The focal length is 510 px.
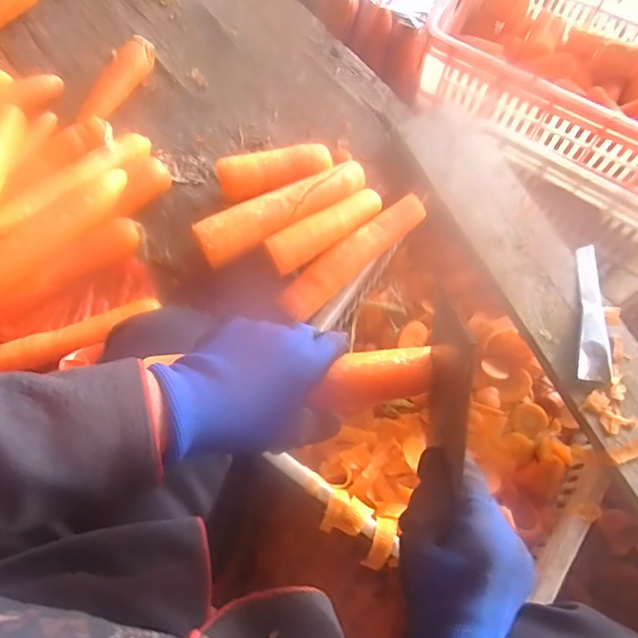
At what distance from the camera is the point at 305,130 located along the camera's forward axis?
26.95 inches

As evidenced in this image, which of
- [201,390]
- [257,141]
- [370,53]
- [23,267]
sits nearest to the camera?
[201,390]

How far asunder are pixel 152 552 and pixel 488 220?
1.607ft

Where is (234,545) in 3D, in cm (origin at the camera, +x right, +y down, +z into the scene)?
(-11.6, 31.0, 70.4)

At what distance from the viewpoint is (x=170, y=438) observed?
11.72 inches

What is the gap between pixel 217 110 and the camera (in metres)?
0.691

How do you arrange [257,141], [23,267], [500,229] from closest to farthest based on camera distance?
[23,267], [500,229], [257,141]

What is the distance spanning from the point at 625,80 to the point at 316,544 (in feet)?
3.024

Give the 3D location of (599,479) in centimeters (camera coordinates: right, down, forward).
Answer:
(28.5, 16.3, 52.2)

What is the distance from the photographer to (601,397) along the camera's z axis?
53.3 centimetres

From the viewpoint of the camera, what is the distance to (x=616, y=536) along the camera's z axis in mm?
773

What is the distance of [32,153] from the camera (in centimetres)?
61.4

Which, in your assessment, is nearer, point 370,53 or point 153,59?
point 153,59

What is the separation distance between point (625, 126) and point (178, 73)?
2.032 feet

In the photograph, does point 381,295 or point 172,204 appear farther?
point 381,295

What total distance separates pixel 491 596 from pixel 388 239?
15.52 inches

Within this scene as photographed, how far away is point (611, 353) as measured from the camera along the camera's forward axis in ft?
1.798

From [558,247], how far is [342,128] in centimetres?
31.2

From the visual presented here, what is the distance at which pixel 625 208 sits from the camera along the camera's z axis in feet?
2.177

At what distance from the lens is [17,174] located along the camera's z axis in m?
0.586

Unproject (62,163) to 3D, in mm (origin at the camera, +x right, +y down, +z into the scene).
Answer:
(-304, -184, 610)

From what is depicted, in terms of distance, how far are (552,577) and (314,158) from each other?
51.4 centimetres
